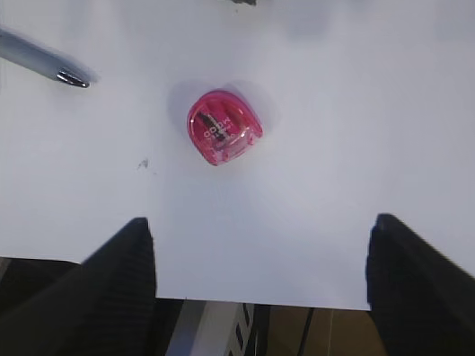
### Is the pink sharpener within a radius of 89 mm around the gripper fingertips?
No

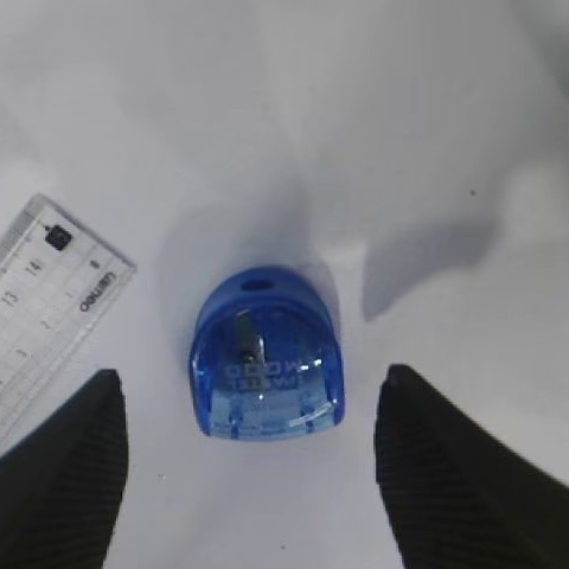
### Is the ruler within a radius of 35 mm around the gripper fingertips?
No

